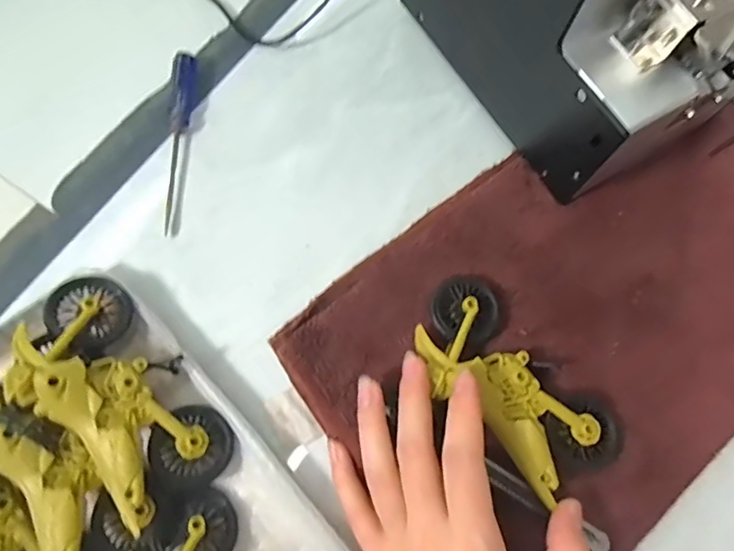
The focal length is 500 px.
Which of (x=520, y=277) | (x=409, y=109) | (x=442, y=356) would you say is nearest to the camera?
(x=442, y=356)

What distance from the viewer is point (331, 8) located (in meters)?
0.351

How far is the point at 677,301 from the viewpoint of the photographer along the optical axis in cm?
29.1

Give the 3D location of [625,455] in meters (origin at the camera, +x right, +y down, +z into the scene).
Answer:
(0.134, 0.094, 0.262)

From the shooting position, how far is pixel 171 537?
23.6 cm

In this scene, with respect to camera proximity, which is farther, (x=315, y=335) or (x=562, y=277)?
(x=562, y=277)

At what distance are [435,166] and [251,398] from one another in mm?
177

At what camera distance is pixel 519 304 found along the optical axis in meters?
0.286

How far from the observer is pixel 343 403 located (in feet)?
0.848

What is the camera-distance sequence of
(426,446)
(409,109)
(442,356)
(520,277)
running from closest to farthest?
(426,446) < (442,356) < (520,277) < (409,109)

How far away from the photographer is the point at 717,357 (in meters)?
0.280

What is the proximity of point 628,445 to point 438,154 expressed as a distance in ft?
0.648

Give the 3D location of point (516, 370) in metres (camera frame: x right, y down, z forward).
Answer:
(0.077, 0.048, 0.259)

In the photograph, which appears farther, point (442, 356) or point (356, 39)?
point (356, 39)

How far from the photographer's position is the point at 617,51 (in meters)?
0.251

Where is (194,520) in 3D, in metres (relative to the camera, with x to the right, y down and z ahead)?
(-0.079, 0.111, 0.230)

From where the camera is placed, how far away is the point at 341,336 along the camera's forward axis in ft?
0.868

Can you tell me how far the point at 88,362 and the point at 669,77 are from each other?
31.0cm

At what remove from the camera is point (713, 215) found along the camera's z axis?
306 mm

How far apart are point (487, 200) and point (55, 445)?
0.825 ft

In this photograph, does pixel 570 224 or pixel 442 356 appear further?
pixel 570 224

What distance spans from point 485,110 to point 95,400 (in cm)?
27.4

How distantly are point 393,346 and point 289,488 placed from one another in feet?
0.287
